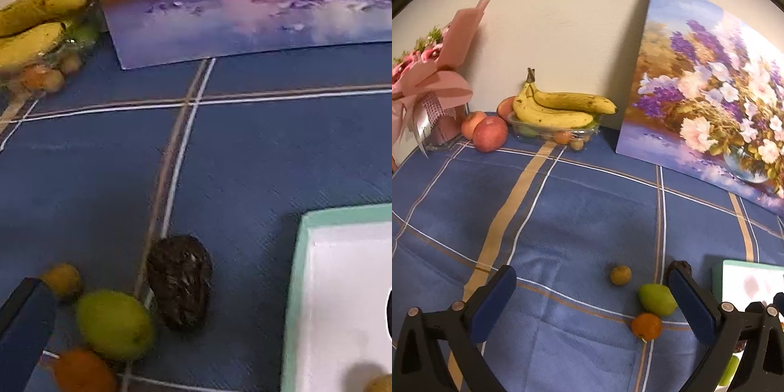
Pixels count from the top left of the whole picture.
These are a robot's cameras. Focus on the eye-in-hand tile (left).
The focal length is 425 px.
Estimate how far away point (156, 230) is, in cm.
27.5
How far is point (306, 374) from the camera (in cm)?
18.9
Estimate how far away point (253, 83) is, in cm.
35.4
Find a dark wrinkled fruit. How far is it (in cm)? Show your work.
Location: (180, 289)
Edges: (145, 284), (211, 284)
Apparent size = 211 - 145 = 66 px
Real size ≈ 3.7 cm
Depth = focal length · real size / apparent size = 425 · 3.7 / 66 = 23.8 cm
